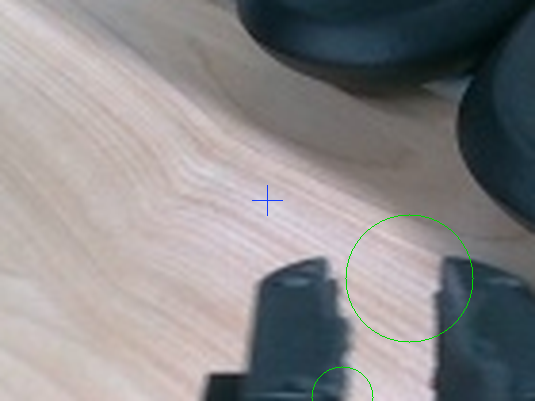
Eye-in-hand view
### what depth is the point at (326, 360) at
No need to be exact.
8 cm or so.

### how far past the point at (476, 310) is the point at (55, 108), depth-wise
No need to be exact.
The gap is 20 cm.

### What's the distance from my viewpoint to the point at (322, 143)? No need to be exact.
Roughly 24 cm.

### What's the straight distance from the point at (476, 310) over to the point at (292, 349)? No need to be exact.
~2 cm

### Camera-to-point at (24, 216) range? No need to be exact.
It's roughly 26 cm from the lens.

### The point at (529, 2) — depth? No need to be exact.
Estimated at 21 cm.

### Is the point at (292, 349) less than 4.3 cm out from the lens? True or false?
False

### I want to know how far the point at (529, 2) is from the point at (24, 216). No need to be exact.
Roughly 16 cm in a straight line.

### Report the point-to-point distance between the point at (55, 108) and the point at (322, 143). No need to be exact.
Best guess: 10 cm.

